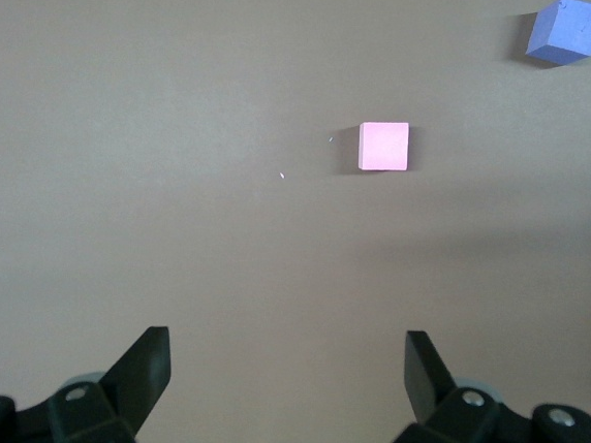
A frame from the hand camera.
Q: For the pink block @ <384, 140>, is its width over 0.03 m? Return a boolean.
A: True
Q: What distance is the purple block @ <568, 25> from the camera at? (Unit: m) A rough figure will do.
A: 0.51
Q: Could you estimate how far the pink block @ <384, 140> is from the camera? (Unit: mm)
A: 531
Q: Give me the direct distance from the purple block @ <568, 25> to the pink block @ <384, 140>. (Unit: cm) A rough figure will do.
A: 28
